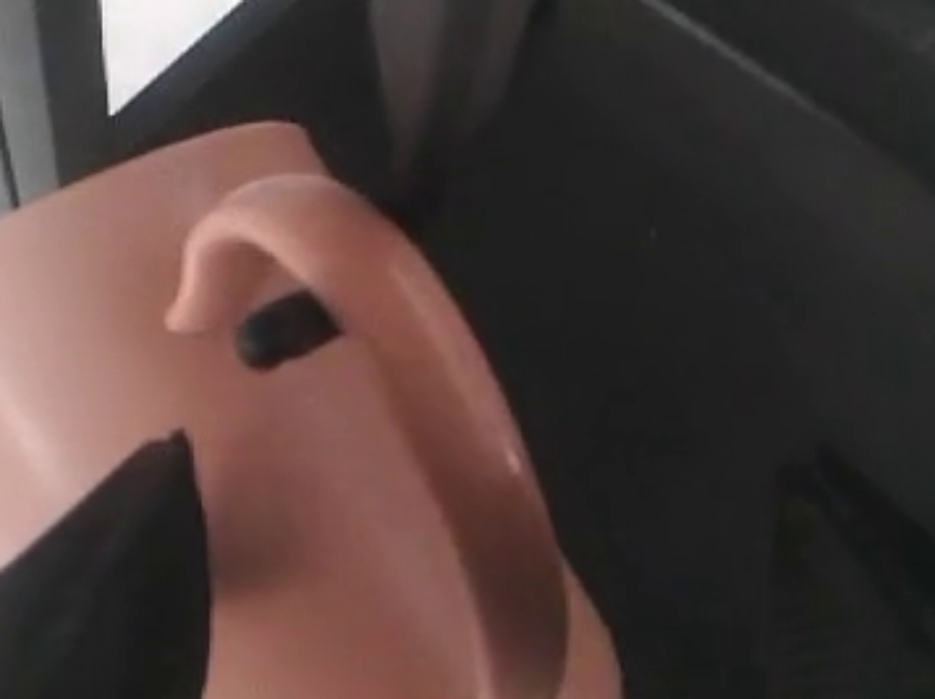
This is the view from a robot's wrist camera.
Suppose the loop handle is dragged straight away from the hook. Which way does it move in the camera's view, right or left?
Answer:
Right
Is it true or false that the hook lies on the side of the loop handle opposite the left?
Answer:
False
In a coordinate system for this image where y increases upward, would the loop handle get a lower y value than the hook?
Answer:
Yes
